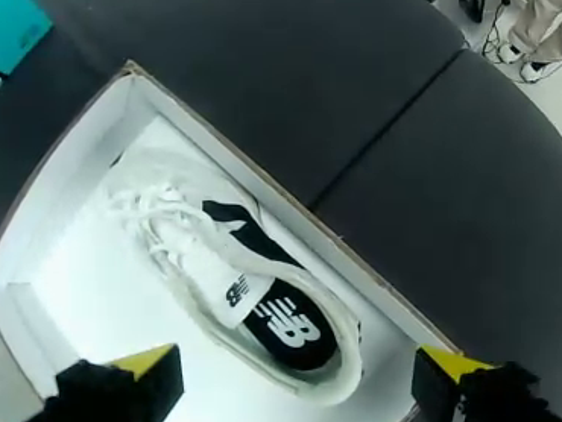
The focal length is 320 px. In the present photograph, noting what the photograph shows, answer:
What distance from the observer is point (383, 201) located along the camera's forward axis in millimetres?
318

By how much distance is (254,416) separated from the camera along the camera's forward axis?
0.911 ft

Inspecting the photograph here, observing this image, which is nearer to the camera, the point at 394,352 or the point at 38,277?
the point at 394,352

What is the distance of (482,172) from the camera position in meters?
0.320

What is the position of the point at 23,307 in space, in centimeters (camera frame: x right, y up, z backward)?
(-30.6, -10.4, -27.3)

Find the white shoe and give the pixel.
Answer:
[257, 308]

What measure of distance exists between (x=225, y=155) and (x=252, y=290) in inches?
4.11

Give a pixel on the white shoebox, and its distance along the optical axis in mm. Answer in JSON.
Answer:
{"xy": [90, 260], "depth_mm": 318}

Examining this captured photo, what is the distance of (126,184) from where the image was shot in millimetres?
259

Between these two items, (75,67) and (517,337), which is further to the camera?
(75,67)

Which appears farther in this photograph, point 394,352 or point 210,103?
point 210,103

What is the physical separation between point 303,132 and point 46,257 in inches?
13.54

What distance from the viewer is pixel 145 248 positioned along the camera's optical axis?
9.12 inches

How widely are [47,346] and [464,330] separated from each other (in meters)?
0.460

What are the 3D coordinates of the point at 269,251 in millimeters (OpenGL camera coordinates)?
(-9, -30, -238)

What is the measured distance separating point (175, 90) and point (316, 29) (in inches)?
7.55

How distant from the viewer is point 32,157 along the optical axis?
353 mm

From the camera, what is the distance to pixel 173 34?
37.3 centimetres

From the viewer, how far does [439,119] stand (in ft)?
1.095
